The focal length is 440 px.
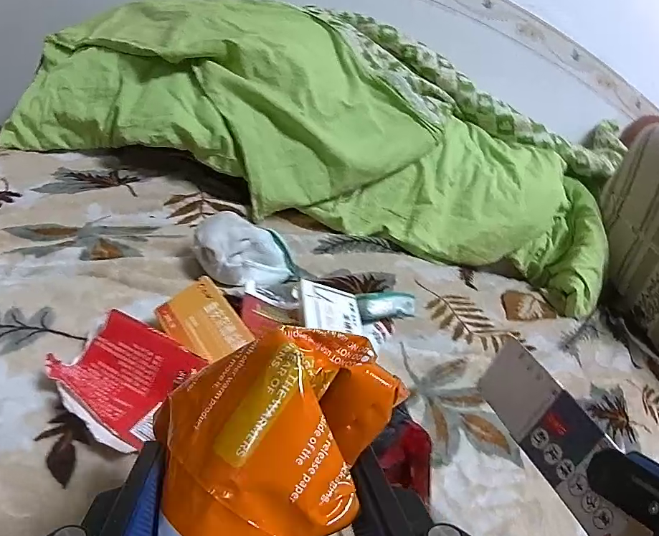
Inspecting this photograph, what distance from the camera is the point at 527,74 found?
964mm

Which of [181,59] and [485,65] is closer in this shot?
[181,59]

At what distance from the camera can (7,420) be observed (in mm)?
177

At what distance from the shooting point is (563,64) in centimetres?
96.5

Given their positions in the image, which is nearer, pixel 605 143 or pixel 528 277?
pixel 528 277

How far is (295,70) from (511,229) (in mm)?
417

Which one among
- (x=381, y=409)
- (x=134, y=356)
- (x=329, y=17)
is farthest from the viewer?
(x=329, y=17)

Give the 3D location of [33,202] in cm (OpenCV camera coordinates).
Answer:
(-33.4, -8.9, 42.3)

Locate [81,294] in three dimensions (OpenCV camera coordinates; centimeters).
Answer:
(-18.9, 1.6, 30.0)

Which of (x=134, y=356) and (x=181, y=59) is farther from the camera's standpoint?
(x=181, y=59)

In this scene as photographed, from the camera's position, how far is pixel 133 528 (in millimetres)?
68

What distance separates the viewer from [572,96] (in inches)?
39.53

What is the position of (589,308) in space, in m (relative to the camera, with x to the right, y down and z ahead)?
(0.451, 0.051, 0.663)

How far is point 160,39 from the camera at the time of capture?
0.553 m

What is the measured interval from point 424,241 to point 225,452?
613 millimetres

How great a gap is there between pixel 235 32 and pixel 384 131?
26.4 centimetres

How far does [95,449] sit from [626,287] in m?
0.890

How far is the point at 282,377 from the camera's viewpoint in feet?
0.301

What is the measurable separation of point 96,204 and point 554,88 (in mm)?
1095

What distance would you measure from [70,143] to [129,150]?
0.094m

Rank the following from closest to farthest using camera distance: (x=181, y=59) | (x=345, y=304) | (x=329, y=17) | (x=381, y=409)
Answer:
(x=381, y=409) → (x=345, y=304) → (x=181, y=59) → (x=329, y=17)

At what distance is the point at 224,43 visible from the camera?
54.5cm

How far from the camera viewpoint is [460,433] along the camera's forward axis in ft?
1.020
